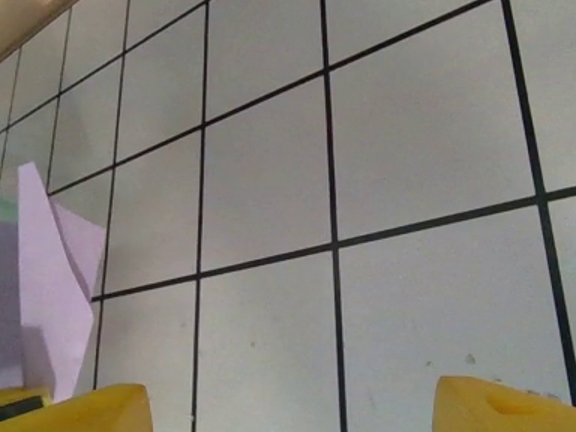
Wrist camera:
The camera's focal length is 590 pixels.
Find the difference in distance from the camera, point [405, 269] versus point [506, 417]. 189 mm
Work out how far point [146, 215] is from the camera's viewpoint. 403 mm
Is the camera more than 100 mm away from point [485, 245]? yes
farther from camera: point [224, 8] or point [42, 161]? point [42, 161]
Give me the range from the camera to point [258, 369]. 307 mm
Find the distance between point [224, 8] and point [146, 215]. 152 mm
